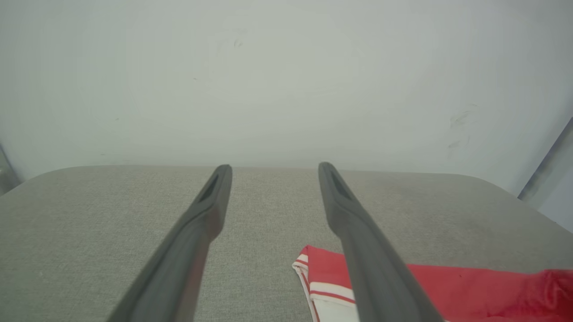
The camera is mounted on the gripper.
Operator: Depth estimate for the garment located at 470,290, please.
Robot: About 26.0 cm
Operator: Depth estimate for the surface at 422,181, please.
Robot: About 52.8 cm
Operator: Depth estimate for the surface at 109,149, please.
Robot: About 61.6 cm
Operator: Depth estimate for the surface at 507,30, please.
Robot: About 62.4 cm
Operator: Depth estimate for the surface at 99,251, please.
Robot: About 26.7 cm
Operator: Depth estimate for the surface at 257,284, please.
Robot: About 25.2 cm
